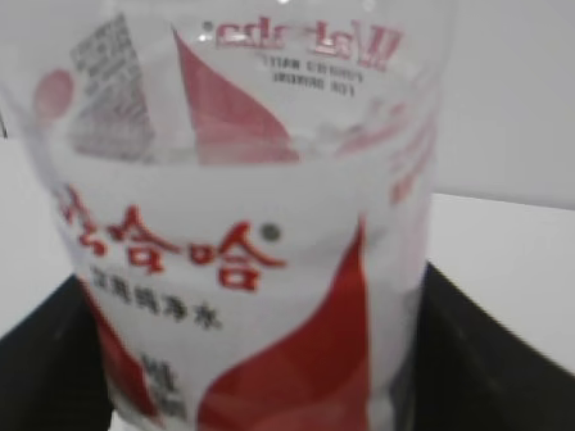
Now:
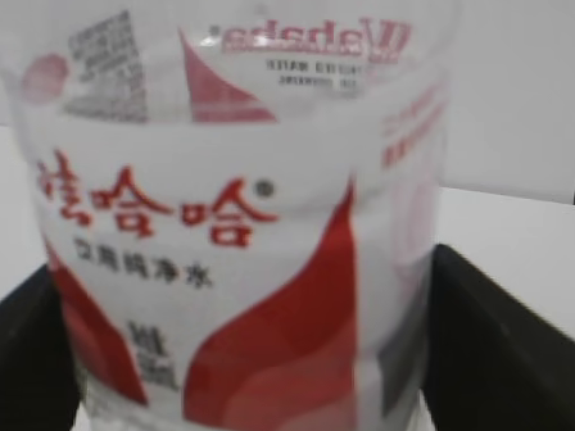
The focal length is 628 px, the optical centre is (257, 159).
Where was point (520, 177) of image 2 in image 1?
[527, 185]
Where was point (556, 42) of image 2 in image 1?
[556, 61]
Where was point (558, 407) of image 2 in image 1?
on the gripper
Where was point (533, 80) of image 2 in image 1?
[535, 95]
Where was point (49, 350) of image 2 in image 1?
on the gripper
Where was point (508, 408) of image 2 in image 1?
on the gripper
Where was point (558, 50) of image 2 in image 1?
[559, 68]
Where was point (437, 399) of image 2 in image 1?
on the gripper
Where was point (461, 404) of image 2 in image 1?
on the gripper
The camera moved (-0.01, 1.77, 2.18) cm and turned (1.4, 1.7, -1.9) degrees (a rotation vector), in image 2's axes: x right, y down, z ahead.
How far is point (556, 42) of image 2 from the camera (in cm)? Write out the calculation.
Same point in image 1: (556, 61)
Lens distortion: small
With the camera's turn undone = (556, 61) rotated by (-1.4, -1.7, 1.9) degrees = (535, 87)
Shift in y = 87 - 42 = 45 px
Pixels from centre = 87 - 159 = -72 px
Depth = (focal length * move down - pixels from centre * move ahead) / shift = (628 * 1.77 - (-72) * 2.18) / 45 = (1111.56 - (-156.96)) / 45 = 1268.52 / 45 = 28.2 cm
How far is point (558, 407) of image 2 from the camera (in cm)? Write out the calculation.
Same point in image 1: it moves with the camera, so can't triangulate
Estimated depth ≈ 6.9 cm
